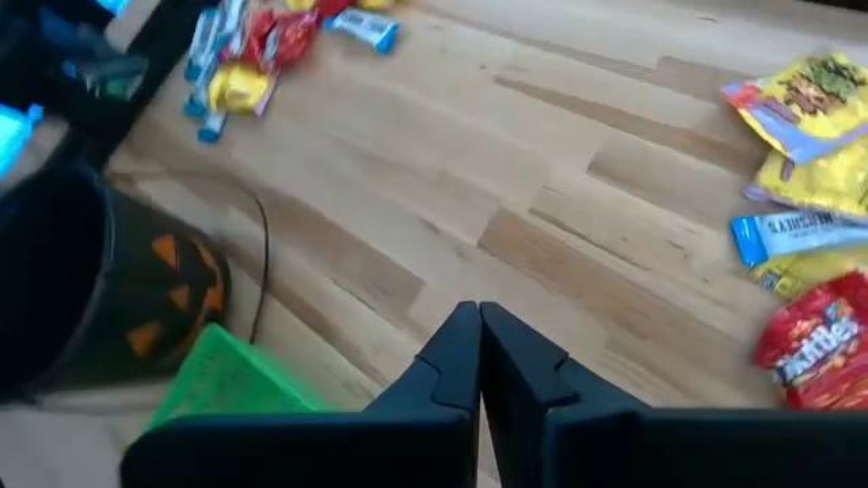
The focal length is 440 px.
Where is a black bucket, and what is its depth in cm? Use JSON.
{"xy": [115, 277], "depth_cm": 28.7}
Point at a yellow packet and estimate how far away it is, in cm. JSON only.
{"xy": [803, 107], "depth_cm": 28.6}
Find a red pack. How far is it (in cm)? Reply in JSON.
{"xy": [811, 351], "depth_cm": 24.9}
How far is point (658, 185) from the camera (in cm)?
31.7
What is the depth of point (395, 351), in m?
0.347
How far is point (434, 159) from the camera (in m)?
0.385
